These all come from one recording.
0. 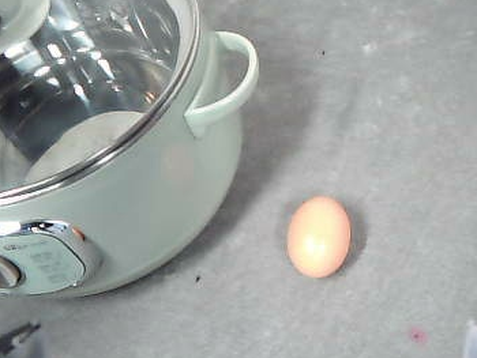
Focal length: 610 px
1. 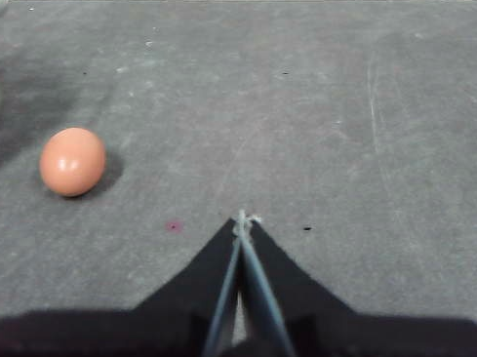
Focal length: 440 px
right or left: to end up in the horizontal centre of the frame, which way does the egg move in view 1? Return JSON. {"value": "right"}
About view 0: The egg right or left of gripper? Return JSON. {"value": "right"}
